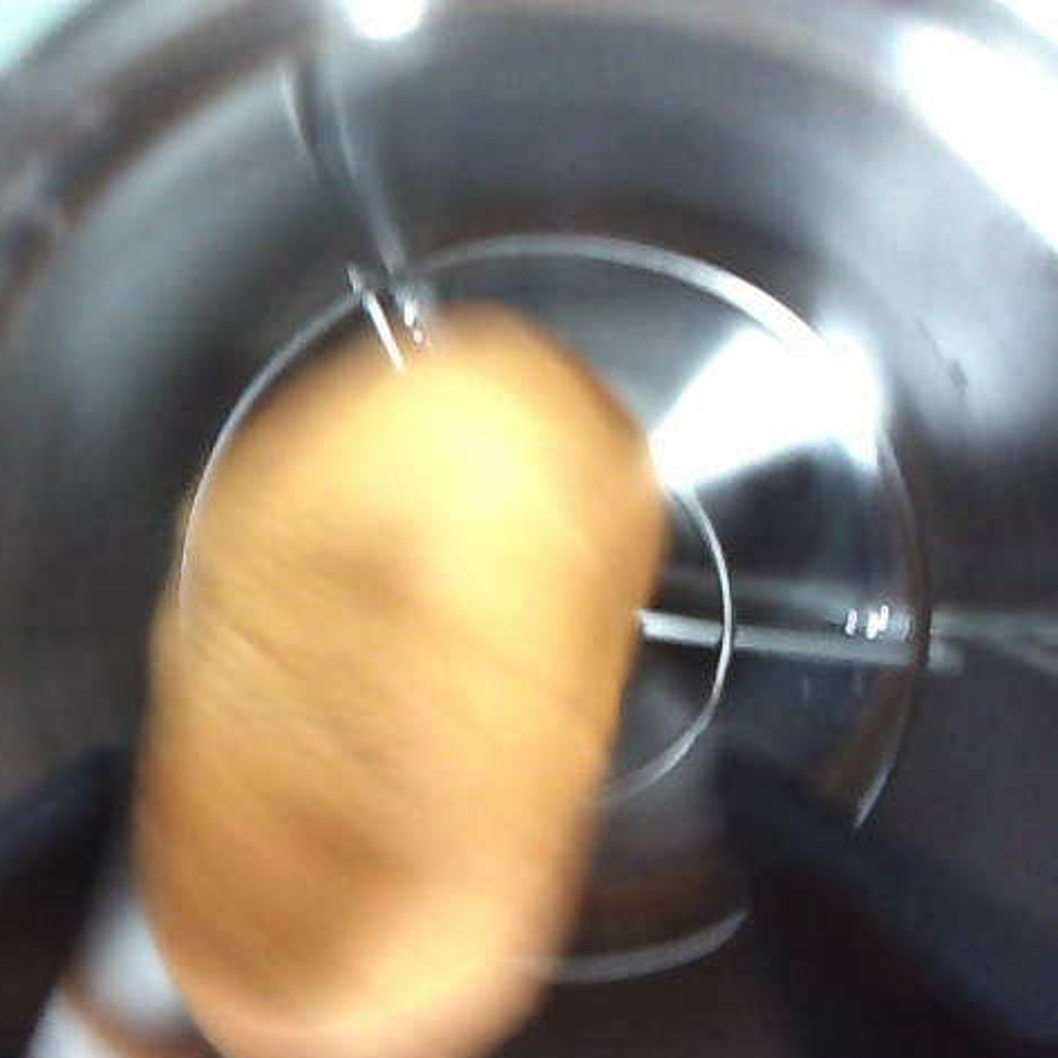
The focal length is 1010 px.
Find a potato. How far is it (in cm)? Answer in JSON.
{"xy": [392, 638], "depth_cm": 9.9}
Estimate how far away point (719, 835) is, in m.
0.110
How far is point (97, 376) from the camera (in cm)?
13.0
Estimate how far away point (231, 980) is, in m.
0.102
